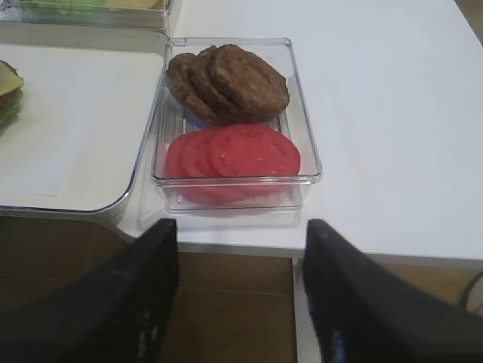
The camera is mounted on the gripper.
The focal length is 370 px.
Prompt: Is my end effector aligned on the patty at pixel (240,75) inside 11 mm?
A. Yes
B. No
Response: B.

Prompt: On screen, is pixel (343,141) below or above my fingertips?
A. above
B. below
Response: A.

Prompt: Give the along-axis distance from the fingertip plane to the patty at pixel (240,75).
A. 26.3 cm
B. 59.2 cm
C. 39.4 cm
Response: A.

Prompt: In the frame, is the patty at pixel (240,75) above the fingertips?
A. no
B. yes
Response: B.

